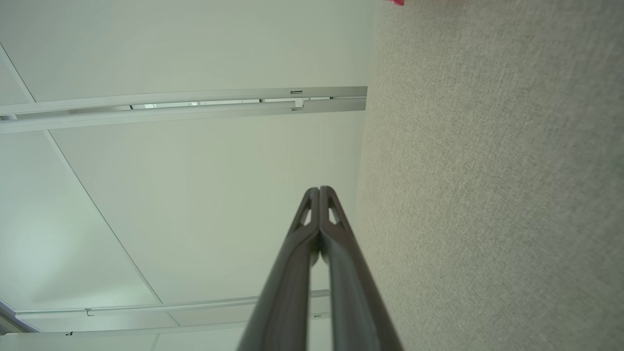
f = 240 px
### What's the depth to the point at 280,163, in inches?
28.0

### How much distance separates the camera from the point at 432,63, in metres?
0.220

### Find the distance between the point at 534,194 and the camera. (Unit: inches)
5.2

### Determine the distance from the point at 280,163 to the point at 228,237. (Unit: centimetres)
33.5

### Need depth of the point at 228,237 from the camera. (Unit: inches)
32.4

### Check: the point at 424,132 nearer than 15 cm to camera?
No

